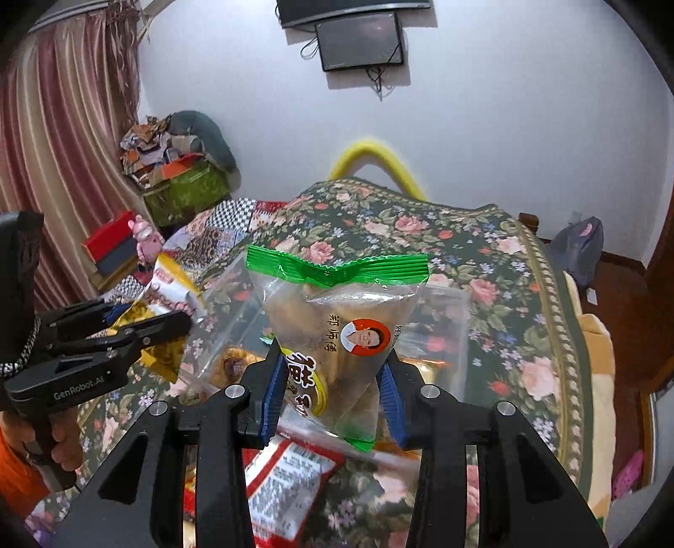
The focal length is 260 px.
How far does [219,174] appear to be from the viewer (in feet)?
5.024

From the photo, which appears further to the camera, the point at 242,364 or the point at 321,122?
the point at 321,122

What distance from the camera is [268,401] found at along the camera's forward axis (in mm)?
76

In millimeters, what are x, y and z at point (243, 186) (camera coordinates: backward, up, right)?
(-1640, 637, -586)

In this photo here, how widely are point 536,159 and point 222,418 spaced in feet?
4.974

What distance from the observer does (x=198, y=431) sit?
6.1cm

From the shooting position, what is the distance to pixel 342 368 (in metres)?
0.091

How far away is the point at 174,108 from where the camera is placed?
52.59 inches

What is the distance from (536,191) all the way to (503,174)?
22.3 centimetres

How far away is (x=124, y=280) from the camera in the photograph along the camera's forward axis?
2.565 ft

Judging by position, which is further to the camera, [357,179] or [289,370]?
[357,179]

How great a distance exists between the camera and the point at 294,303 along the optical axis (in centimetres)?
9.0

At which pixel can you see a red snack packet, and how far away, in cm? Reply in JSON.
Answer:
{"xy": [286, 484], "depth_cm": 13.9}

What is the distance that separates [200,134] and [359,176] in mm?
1027

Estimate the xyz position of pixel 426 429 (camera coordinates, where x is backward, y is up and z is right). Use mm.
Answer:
(-64, -44, 28)

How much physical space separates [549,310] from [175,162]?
1.721 metres

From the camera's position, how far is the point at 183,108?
1.328 m

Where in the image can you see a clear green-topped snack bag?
[337,324]

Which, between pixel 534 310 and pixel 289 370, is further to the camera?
pixel 534 310
